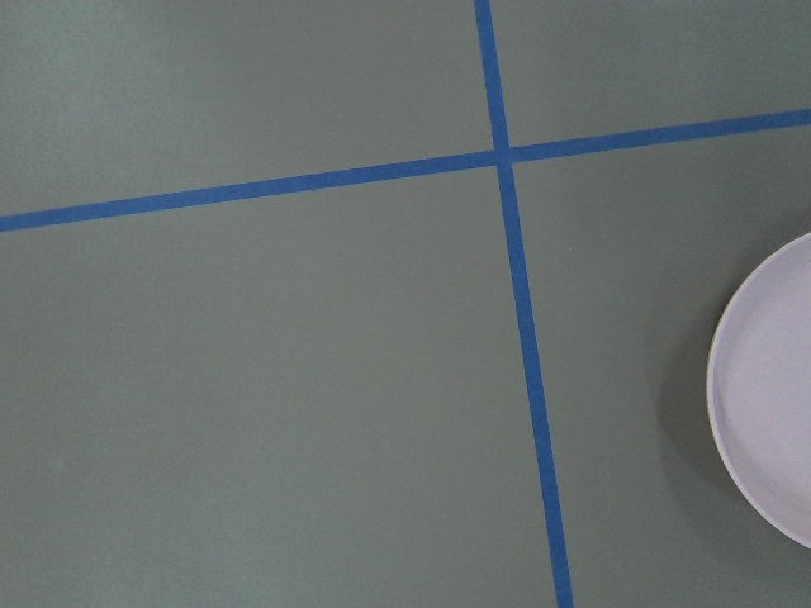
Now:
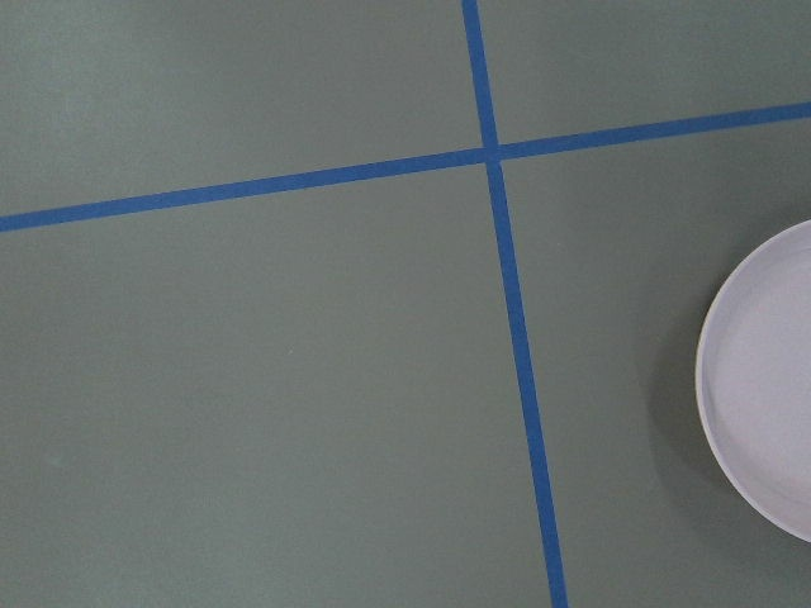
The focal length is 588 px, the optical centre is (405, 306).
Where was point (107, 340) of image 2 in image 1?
[113, 341]
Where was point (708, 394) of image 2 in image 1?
[719, 402]
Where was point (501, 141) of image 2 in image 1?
[512, 144]
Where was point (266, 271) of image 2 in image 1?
[274, 273]
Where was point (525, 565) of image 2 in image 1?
[532, 572]
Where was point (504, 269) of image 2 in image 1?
[514, 273]
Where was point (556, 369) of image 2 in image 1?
[566, 375]
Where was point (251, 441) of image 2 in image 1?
[257, 444]
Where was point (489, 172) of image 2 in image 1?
[500, 175]
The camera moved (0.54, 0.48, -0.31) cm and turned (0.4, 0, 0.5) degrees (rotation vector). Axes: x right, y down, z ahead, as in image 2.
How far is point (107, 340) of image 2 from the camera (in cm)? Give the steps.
In image 1: (113, 341)
Lens distortion: small
Without the rotation = (113, 341) rotated by (-0.4, 0, -0.5) degrees = (113, 348)
Disparity in y = 348 − 340 = 8 px, too small to triangulate
Depth ≈ 38.1 cm
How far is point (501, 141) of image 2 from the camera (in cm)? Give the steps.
In image 1: (512, 144)
Lens distortion: small
Without the rotation = (512, 144) rotated by (-0.4, 0, -0.5) degrees = (510, 147)
Disparity in x = 510 − 501 = 9 px, too small to triangulate
Depth ≈ 38.2 cm
